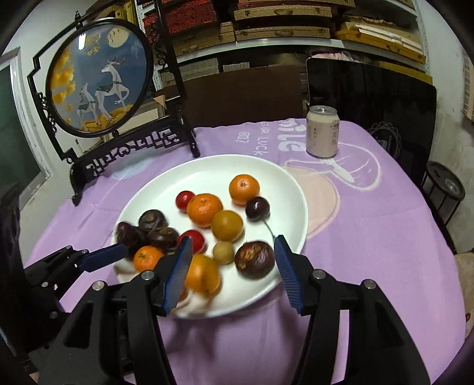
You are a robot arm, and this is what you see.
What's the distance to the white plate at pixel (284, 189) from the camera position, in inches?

9.2 inches.

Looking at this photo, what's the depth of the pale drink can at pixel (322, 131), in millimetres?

281 millimetres.

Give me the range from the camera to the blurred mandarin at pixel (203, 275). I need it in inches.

5.9 inches.

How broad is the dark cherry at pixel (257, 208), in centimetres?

3.1 centimetres.

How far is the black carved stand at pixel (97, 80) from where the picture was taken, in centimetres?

27.0 centimetres.

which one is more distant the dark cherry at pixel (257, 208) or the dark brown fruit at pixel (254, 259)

The dark cherry.

